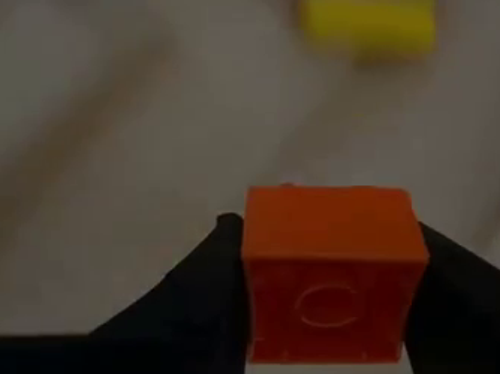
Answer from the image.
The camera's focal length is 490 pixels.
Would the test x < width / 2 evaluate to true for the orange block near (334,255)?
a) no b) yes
a

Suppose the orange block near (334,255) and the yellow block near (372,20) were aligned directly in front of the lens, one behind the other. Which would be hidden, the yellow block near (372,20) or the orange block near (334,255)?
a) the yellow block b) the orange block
a

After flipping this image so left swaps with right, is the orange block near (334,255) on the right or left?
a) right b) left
b

